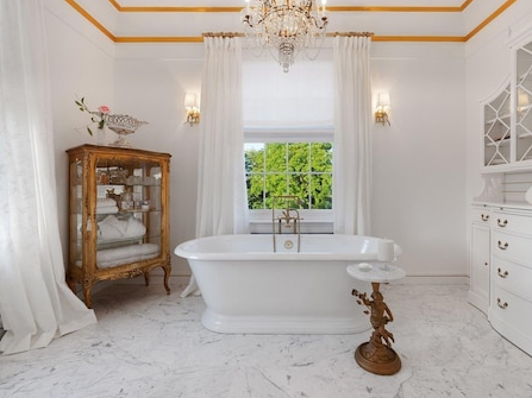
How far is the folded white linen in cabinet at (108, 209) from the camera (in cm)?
214.8
